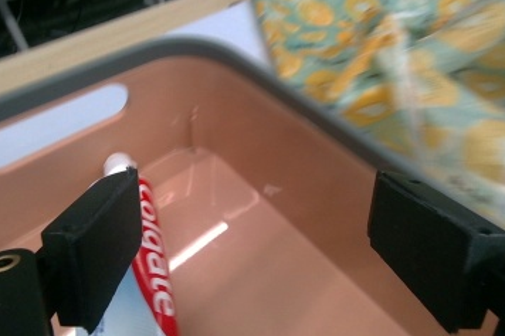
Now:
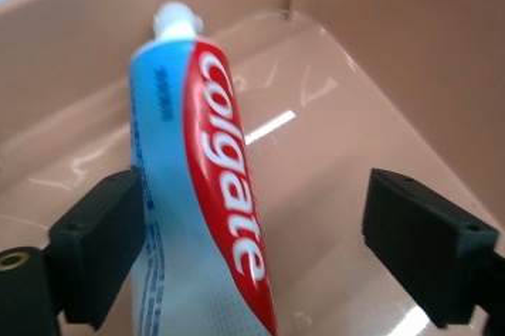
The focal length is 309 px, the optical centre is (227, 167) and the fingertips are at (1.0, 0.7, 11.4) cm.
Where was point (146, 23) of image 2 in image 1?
[99, 166]
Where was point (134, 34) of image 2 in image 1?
[89, 173]
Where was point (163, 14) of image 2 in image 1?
[111, 160]
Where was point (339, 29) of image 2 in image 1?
[226, 156]
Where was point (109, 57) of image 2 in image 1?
[72, 189]
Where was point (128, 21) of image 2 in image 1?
[86, 166]
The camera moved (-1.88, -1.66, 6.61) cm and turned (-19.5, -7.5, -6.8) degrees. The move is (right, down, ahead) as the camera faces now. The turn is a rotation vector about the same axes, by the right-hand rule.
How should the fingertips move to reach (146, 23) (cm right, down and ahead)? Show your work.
Same point in image 1: (99, 166)
Lens distortion: small, but the parallax is too slight for a reliable depth
Depth by eye ≈ 12.6 cm
Right of the camera = (x - centre x) · depth / focal length = (146 - 227) · 12.6 / 309 = -3.3 cm
Down from the camera = (y - centre y) · depth / focal length = (23 - 167) · 12.6 / 309 = -5.9 cm
From the fingertips = (right, down, depth) - fingertips = (-3.3, -5.9, 12.6) - (1.0, 0.7, 11.4) = (-4.3, -6.6, 1.2) cm
Between the fingers? no
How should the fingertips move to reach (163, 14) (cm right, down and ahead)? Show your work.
Same point in image 1: (111, 160)
Lens distortion: small
Without the rotation = (111, 160) rotated by (19.5, 7.5, 6.8) degrees = (157, 40)
Disparity in y = 40 - 14 = 26 px
Pixels from centre = 40 - 167 = -127 px
Depth = (focal length · move down - pixels from centre · move ahead) / disparity = (309 · (-1.66) - (-127) · 6.61) / 26 = (-512.94 - (-839.47)) / 26 = 326.53 / 26 = 12.6 cm
Right of the camera = (x - centre x) · depth / focal length = (163 - 227) · 12.6 / 309 = -2.6 cm
Down from the camera = (y - centre y) · depth / focal length = (14 - 167) · 12.6 / 309 = -6.2 cm
From the fingertips = (right, down, depth) - fingertips = (-2.6, -6.2, 12.6) - (1.0, 0.7, 11.4) = (-3.6, -6.9, 1.2) cm
Between the fingers? no
